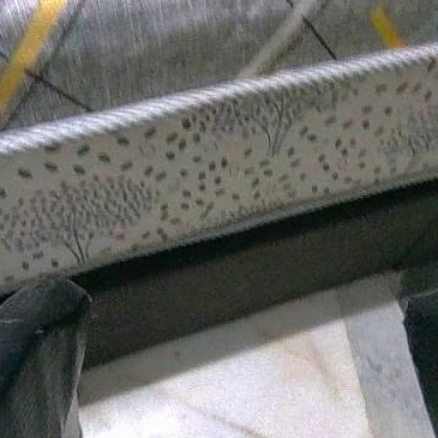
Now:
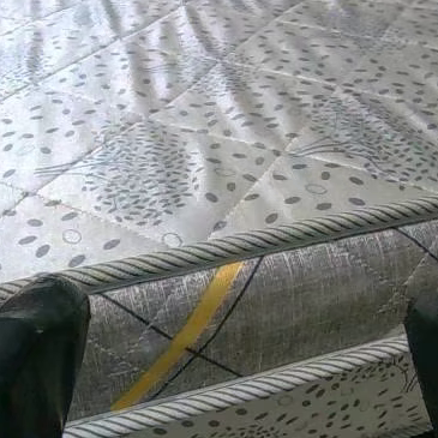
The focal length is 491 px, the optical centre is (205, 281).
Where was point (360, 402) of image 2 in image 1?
[228, 163]
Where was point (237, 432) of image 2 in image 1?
[106, 184]
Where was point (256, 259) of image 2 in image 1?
out of view
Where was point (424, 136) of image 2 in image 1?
out of view
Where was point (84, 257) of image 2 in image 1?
out of view
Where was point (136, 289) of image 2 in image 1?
out of view
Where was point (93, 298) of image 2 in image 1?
out of view
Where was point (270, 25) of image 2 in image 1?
out of view
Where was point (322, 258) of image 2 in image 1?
out of view
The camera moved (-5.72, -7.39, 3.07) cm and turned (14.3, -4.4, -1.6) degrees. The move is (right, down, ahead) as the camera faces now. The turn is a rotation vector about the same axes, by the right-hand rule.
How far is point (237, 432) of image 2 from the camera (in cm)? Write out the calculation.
Same point in image 1: (106, 184)
Lens distortion: small
Without the rotation = (106, 184) rotated by (-14.3, 4.4, 1.6) degrees = (147, 306)
Disparity in y = 306 - 432 = -126 px
Pixels from centre = 306 - 281 = 25 px
Depth = (focal length × move down - pixels from centre × move ahead) / disparity = (491 × (-7.39) - 25 × 3.07) / (-126) = (-3628.49 - 76.75) / (-126) = -3705.24 / (-126) = 29.4 cm
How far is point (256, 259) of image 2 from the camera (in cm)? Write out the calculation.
Same point in image 1: out of view, so can't triangulate
Depth by eye ≈ 23.5 cm
